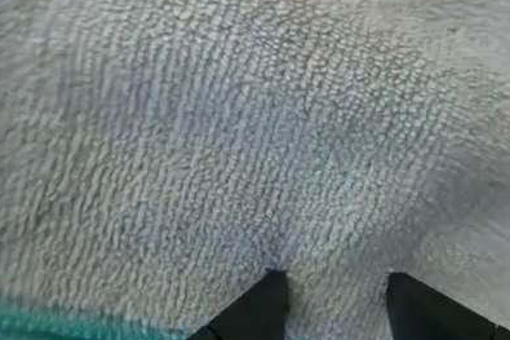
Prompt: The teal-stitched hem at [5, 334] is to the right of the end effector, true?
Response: No.

